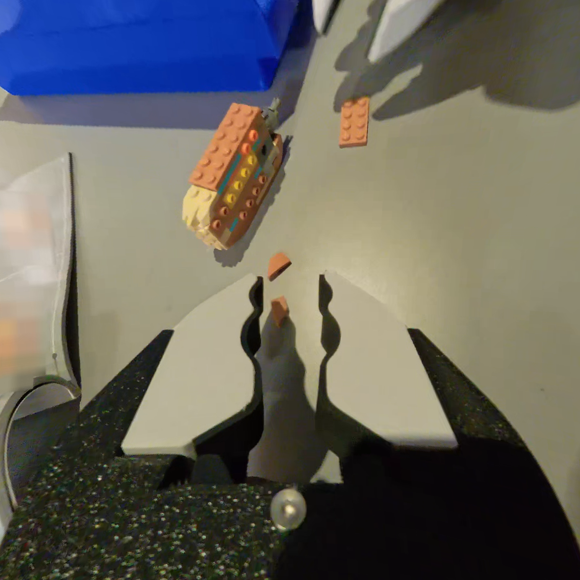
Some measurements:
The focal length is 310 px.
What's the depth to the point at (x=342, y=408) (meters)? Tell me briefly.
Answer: Around 0.069 m.
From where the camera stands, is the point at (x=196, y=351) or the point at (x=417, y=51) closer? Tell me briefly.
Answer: Going with the point at (x=196, y=351).
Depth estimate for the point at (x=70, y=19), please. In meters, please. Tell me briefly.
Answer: Somewhere near 0.197 m.
